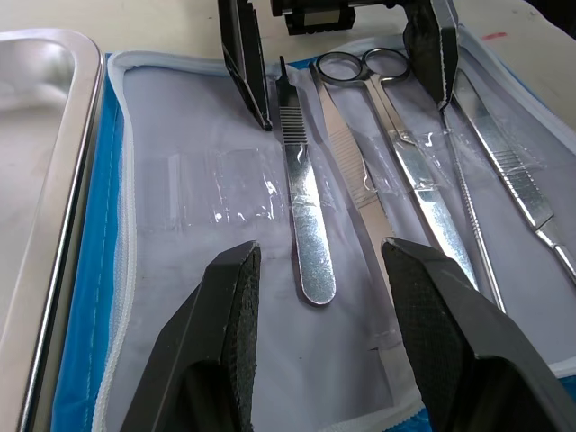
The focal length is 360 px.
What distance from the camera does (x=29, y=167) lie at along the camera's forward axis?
14.0cm

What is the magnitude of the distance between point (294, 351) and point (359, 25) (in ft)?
0.583

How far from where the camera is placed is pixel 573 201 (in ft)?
0.369

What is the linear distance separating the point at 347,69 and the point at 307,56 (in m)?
0.026

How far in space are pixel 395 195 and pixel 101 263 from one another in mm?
94

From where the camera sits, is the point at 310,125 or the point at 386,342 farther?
the point at 310,125

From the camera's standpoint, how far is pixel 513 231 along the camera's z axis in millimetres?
107

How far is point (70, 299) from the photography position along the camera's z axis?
0.098 m

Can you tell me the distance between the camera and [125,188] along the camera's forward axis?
0.113m

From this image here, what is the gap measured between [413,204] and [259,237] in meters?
0.051

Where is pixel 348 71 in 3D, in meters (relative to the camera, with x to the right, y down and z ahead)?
(0.028, -0.066, 0.162)

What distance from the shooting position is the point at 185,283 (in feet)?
0.311

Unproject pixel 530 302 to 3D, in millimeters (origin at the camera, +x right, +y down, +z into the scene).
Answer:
(65, 23, 94)

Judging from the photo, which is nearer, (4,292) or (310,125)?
(4,292)

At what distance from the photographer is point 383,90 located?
0.152 metres

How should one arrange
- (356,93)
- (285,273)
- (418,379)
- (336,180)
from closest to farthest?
1. (418,379)
2. (285,273)
3. (336,180)
4. (356,93)

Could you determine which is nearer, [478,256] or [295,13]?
[478,256]

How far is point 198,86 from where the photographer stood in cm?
15.1

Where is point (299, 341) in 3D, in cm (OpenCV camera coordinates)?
(0.3, 3.1, 8.8)

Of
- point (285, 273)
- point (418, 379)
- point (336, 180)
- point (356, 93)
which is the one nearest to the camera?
point (418, 379)

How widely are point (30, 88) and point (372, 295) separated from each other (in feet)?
0.618

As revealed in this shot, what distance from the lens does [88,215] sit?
0.111m
